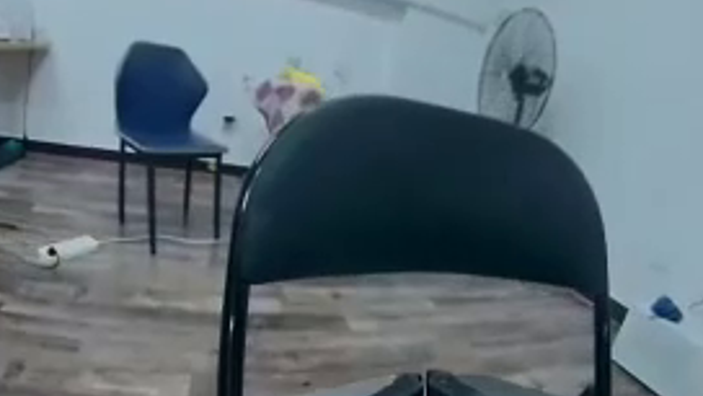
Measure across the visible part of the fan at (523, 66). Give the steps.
Real size ~ 41.0 cm
Edge pixels: (488, 56), (555, 76)
Apparent size = sqrt((555 - 488)**2 + (76 - 56)**2) = 70 px
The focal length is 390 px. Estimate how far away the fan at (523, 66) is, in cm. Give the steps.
Depth = focal length * real size / apparent size = 390 * 41.0 / 70 = 228.4 cm
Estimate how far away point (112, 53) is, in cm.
208.0
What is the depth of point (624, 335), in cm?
131.0
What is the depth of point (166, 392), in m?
0.793
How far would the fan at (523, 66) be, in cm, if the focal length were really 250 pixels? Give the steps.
Depth = focal length * real size / apparent size = 250 * 41.0 / 70 = 146.4 cm
